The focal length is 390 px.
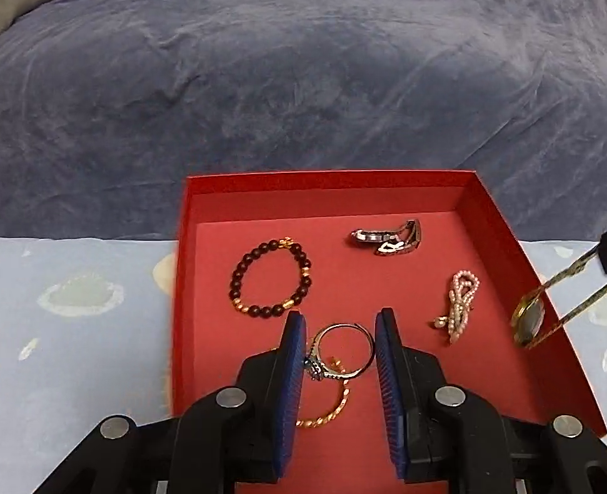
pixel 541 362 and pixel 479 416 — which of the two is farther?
pixel 541 362

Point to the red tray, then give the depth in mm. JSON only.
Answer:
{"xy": [501, 267], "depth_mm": 279}

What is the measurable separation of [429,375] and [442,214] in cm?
27.6

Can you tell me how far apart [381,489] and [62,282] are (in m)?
0.268

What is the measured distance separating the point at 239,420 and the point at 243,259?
0.213 metres

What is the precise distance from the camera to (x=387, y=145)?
681 millimetres

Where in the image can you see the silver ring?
(341, 350)

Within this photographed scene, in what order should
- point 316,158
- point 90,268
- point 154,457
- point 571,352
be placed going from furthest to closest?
point 316,158
point 90,268
point 571,352
point 154,457

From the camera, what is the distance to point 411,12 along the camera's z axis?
0.692m

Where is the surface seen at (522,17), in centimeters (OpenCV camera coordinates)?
(57.2, -61.4, 77.9)

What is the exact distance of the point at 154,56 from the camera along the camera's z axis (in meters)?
0.576

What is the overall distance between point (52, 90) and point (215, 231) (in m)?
0.552

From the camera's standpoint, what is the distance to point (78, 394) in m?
0.212

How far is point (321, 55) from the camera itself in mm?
598

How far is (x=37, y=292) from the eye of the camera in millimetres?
255

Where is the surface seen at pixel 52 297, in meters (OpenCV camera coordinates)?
(-0.196, 0.041, 0.254)

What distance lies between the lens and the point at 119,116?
0.621m

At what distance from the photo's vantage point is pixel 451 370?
0.800 ft
